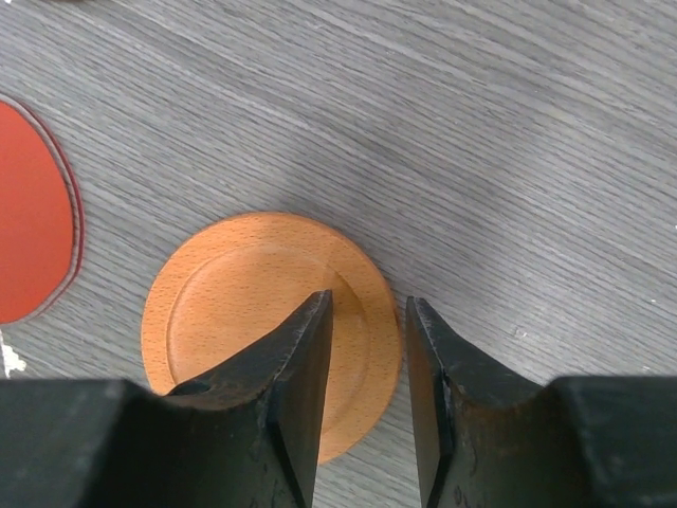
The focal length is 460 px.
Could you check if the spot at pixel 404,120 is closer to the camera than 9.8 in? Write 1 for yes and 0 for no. 1
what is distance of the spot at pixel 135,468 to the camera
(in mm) 41
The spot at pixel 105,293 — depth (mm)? 171
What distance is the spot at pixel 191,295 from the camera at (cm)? 16.0
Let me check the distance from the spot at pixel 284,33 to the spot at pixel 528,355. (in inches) 5.4
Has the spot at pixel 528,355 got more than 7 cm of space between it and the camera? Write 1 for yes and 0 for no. 1
